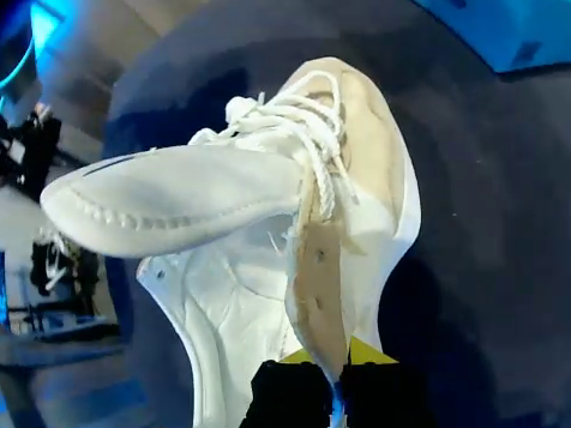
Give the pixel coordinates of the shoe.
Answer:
[240, 297]

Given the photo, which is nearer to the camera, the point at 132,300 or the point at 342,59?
the point at 342,59

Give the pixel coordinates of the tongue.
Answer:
(168, 196)

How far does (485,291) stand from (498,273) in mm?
21

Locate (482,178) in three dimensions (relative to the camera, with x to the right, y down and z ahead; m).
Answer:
(0.177, -0.040, 0.179)

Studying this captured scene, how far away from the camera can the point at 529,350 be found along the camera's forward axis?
0.123 m

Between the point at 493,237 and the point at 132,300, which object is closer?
the point at 493,237

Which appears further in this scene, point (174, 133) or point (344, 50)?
point (174, 133)

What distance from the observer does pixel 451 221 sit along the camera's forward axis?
0.605 feet

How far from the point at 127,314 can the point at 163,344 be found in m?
0.097

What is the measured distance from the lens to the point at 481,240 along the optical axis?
0.557 feet

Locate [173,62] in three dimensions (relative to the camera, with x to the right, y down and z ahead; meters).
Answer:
(-0.251, -0.317, 0.424)

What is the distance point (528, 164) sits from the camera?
0.160m

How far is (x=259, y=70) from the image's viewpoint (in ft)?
1.014

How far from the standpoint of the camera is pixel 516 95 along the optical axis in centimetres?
17.4

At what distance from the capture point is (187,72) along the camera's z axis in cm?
38.4

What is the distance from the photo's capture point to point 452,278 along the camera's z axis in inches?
6.85

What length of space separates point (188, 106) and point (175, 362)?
0.361 m

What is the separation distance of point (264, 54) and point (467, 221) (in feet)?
1.105
